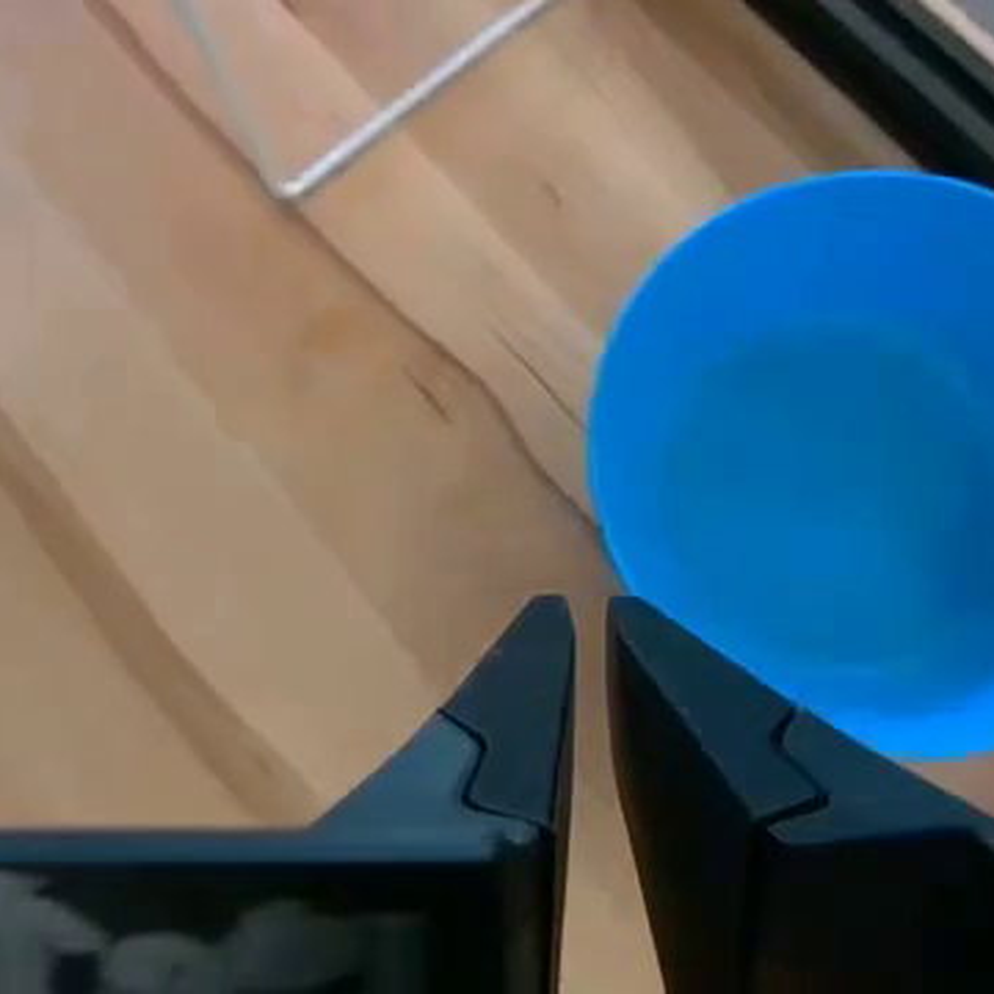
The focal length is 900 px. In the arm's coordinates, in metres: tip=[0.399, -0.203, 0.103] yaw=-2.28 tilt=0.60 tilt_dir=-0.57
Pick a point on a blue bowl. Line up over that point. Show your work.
Blue bowl: at (901, 492)
Where the gripper would land: (610, 675)
Gap right in the picture ≈ 0.073 m
Gap up in the picture ≈ 0.044 m
Picture right, in the arm's axes = (cos(yaw), sin(yaw)) = (cos(-2.28), sin(-2.28)) = (-0.651, -0.759)
Picture up, in the arm's axes = (-sin(yaw), cos(yaw)) = (0.759, -0.651)
Move = gap right * picture right + gap up * picture up = 0.073 * (-0.651, -0.759) + 0.044 * (0.759, -0.651) = (-0.014, -0.084) m
Goal = tip + move = (0.399, -0.203) + (-0.014, -0.084) = (0.385, -0.287) m
Length of the move = sqrt((-0.014)^2 + (-0.084)^2) = 0.085 m
Lined up to begin with (within 0.02 m)? 0.085 >= 0.02, so no
